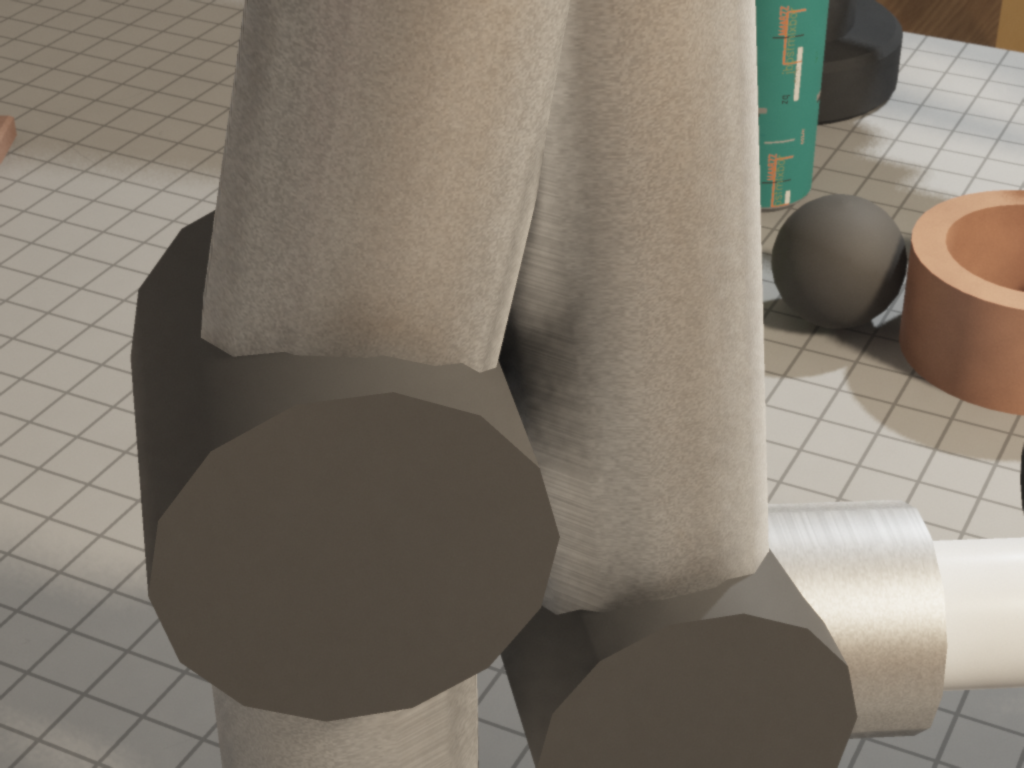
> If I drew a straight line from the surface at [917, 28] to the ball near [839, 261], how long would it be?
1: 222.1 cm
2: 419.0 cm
1
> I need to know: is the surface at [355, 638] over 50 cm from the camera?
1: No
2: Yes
1
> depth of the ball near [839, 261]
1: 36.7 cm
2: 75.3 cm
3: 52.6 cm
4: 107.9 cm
2
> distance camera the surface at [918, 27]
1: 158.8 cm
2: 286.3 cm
2
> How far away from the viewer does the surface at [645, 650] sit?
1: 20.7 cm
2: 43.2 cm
2
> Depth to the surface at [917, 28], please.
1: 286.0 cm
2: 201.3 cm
1
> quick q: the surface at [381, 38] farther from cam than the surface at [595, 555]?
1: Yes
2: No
2
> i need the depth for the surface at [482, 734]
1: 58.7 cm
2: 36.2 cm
1
